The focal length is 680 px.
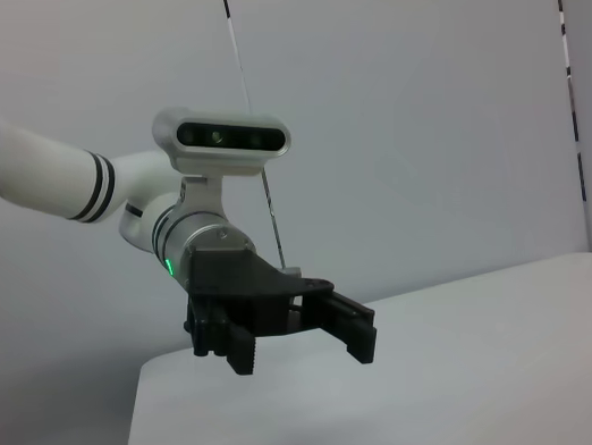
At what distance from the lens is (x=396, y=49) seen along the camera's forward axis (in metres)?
0.858

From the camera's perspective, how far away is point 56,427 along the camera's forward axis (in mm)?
887

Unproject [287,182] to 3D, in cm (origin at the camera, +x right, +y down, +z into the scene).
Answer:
(-1.1, -5.2, 87.9)

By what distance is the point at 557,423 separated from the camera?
0.534m

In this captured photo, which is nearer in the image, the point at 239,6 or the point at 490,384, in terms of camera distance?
the point at 490,384

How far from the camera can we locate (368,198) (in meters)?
0.892

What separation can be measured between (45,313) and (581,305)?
62.9 cm

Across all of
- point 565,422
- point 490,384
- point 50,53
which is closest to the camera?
point 565,422

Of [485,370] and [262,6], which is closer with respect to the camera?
[485,370]

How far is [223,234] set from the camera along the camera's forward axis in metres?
0.508

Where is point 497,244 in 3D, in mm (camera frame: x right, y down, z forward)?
(267, 29, 918)

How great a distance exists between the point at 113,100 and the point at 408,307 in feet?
1.442

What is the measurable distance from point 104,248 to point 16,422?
25.6 cm

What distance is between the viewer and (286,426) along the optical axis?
618 millimetres

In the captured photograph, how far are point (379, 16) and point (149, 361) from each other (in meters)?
0.521

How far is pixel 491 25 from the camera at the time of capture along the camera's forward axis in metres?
0.865

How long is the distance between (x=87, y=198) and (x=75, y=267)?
1.092 ft

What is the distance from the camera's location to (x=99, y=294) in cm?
86.3

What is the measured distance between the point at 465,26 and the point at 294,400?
19.85 inches

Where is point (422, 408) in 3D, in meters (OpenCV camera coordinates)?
(0.110, 0.162, 0.600)

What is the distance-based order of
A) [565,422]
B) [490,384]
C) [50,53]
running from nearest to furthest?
[565,422] → [490,384] → [50,53]

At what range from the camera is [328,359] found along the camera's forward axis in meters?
0.748
